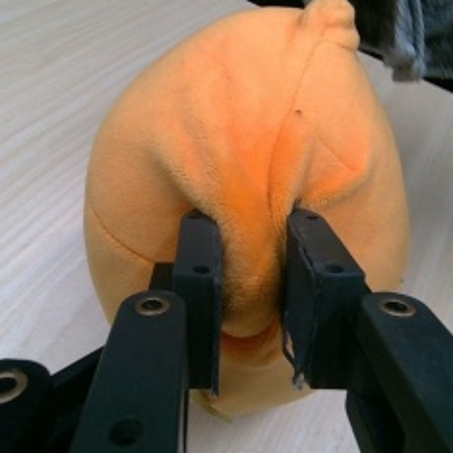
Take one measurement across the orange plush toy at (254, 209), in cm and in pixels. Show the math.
Real size ~ 9.1 cm
Edges: (89, 261), (399, 164)
Apparent size = sqrt((399 - 89)**2 + (261 - 164)**2) = 325 px
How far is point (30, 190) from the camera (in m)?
0.239
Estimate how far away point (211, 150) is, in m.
0.094
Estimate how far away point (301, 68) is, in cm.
10.2
